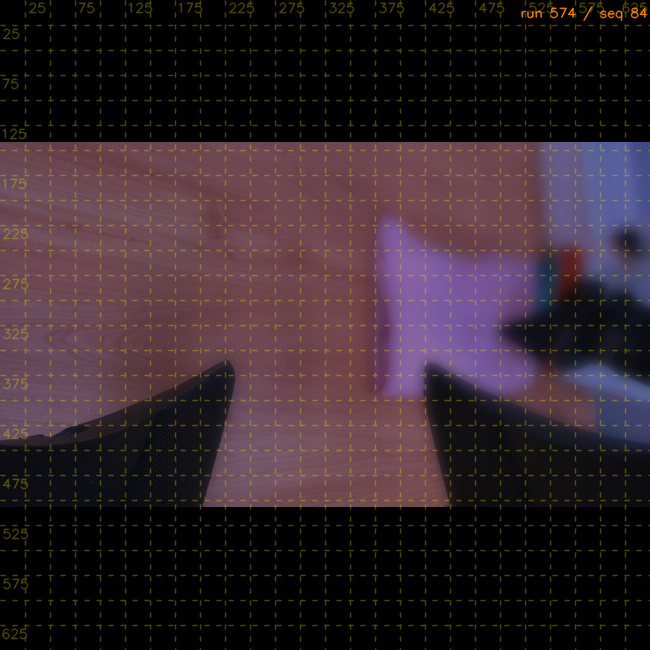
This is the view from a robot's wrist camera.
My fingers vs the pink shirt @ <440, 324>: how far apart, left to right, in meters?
Right by 0.138 m
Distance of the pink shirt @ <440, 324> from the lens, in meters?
0.411 m
